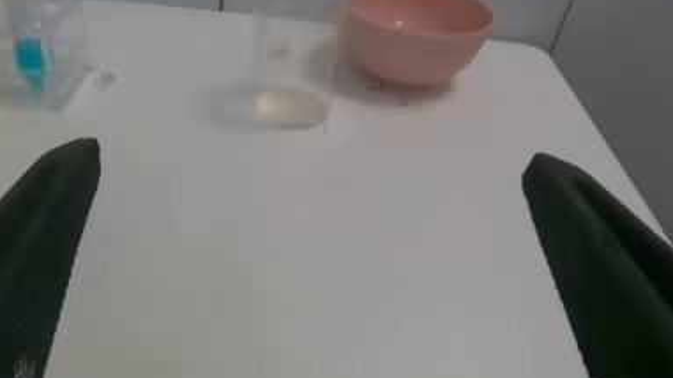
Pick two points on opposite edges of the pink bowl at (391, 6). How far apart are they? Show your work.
Real size ≈ 13.4 cm
Edge pixels: (341, 32), (490, 32)
Apparent size = 490 − 341 = 149 px
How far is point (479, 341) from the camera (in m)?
0.335
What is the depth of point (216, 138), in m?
0.478
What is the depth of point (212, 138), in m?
0.477
